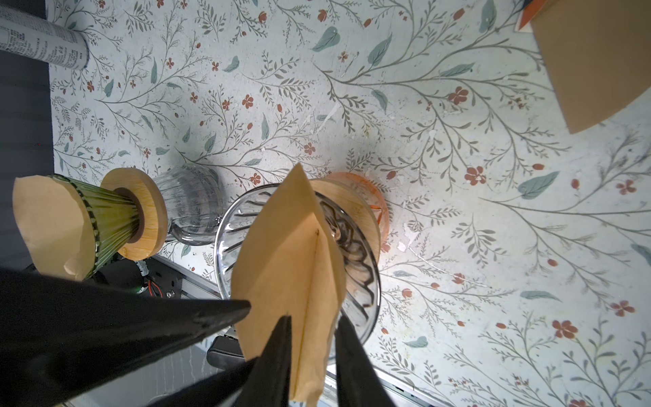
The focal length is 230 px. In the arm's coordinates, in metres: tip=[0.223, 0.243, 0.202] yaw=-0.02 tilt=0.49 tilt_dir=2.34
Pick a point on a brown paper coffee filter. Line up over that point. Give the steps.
Brown paper coffee filter: at (51, 214)
Spot straight below the gripper: (368, 222)
Offset right in the image ≈ -0.240 m
Offset up in the image ≈ 0.026 m
Image right, in the arm's axes = (cos(yaw), sin(yaw)) = (cos(-0.02), sin(-0.02)) = (1.000, -0.020)
Image up, in the arm's axes = (-sin(yaw), cos(yaw)) = (0.020, 1.000)
Move = offset right · image right + offset up · image up = -0.240 · (1.000, -0.020) + 0.026 · (0.020, 1.000) = (-0.239, 0.031) m
Target = tip + move = (0.223, 0.243) + (-0.239, 0.031) = (-0.016, 0.274) m
Distance to move = √((-0.239)² + 0.031²) = 0.241 m
Already lined up (within 0.02 m)? 0.241 ≥ 0.02, so no
